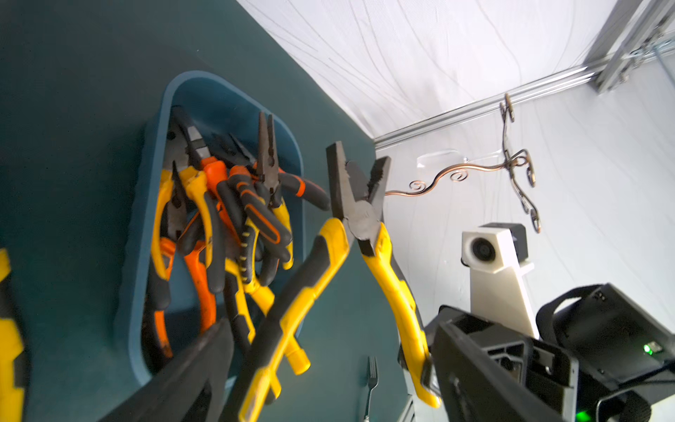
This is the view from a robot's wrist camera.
Measured from the fingertips, the pliers seen at (x=357, y=213) is 0.059 m away.
